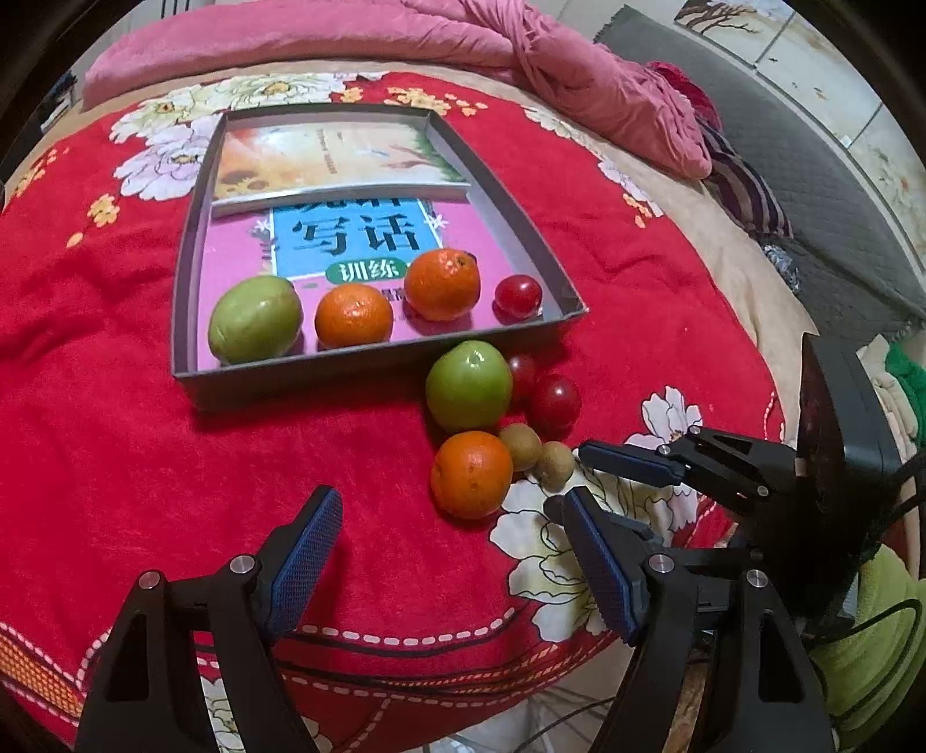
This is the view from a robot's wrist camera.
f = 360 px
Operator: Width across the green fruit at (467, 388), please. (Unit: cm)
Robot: My estimate is 4.1 centimetres.
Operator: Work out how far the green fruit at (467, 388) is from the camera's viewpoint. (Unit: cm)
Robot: The green fruit at (467, 388) sits about 15.8 centimetres away.
